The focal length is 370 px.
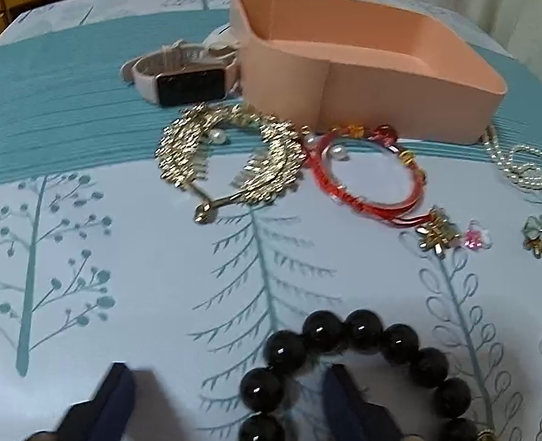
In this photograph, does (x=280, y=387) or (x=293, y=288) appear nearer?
(x=280, y=387)

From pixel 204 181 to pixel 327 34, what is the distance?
0.190 meters

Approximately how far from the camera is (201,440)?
0.334 ft

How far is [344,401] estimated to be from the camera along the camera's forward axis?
0.304 feet

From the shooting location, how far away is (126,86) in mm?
219

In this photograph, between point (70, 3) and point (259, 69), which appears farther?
point (70, 3)

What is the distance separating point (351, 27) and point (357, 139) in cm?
13.5

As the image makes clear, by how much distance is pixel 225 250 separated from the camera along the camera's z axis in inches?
5.80

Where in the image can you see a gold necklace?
[225, 155]

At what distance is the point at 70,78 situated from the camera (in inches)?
8.92

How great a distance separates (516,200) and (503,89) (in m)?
0.073

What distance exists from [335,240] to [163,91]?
4.98 inches

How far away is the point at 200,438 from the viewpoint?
10.2 centimetres

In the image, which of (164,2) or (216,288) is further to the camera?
(164,2)

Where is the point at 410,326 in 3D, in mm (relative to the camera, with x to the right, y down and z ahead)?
(57, 40, 136)

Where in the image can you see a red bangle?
(367, 173)

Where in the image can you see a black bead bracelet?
(284, 411)

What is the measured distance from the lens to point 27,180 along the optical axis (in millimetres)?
163

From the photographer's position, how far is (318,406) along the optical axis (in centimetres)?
11.4

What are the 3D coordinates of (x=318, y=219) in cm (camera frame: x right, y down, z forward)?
(2.1, -0.1, 16.3)

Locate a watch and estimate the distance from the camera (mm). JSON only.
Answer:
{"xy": [187, 78], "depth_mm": 194}
